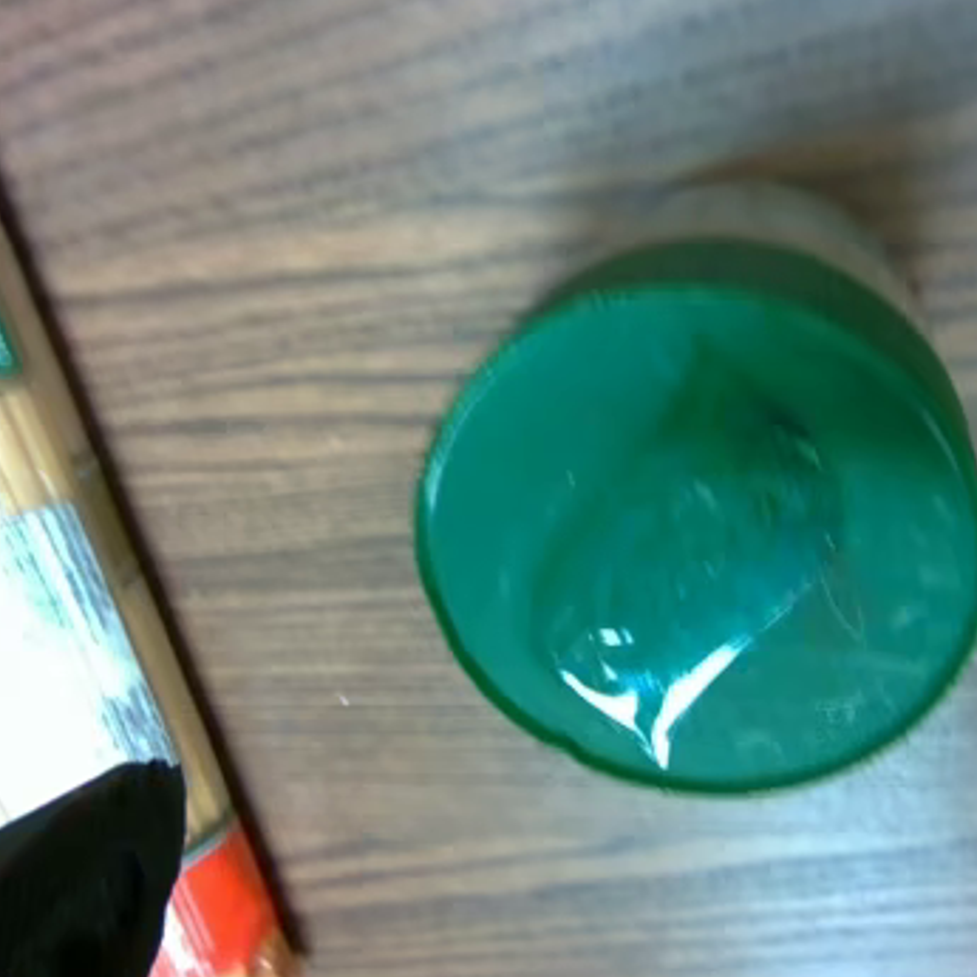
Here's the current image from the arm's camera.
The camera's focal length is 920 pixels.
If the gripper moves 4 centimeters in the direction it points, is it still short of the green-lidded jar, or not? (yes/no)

no

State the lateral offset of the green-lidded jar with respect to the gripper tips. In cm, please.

0.9 right

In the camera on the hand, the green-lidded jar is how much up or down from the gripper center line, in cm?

2.4 up

